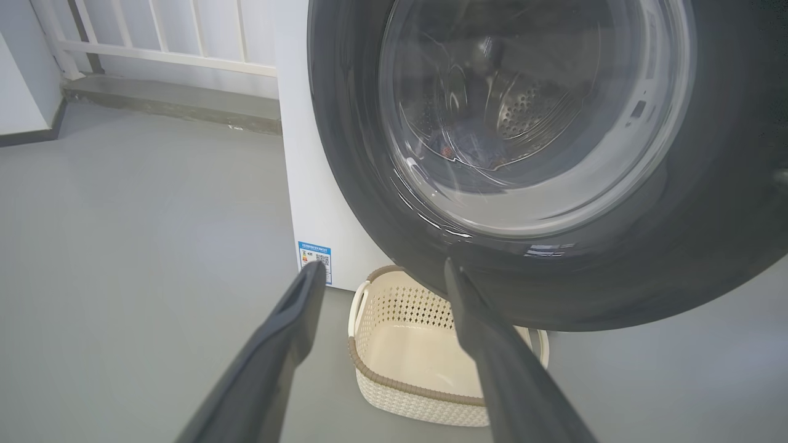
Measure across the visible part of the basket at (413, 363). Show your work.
Real size ≈ 23.7 cm
Endpoints: (387, 266), (429, 421)
Size in pixels = sqrt((429 - 387)^2 + (421 - 266)^2) = 161 px
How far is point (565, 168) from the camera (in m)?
0.418
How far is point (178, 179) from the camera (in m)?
0.909
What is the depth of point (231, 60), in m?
1.090
